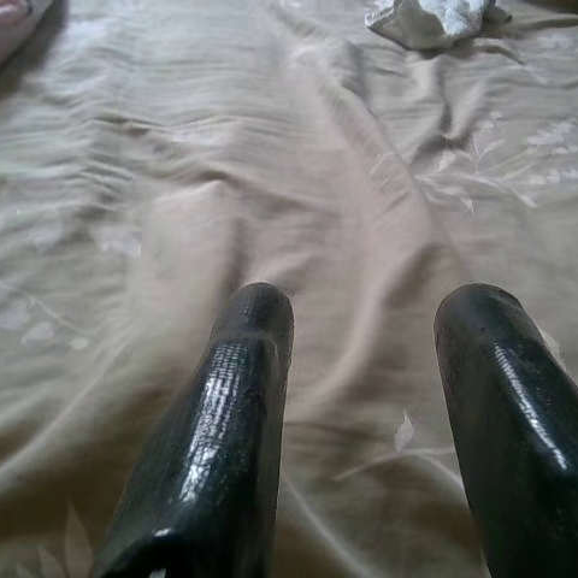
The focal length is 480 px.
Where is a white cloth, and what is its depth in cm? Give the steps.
Location: (434, 18)
Edges: (366, 25), (482, 25)
Apparent size = 482 - 366 = 116 px
Physical size ≈ 13.0 cm
Distance from the camera = focal length * physical size / apparent size = 480 * 13.0 / 116 = 53.8 cm
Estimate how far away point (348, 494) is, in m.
0.203
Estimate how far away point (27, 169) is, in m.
0.323
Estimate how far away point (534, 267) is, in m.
0.295
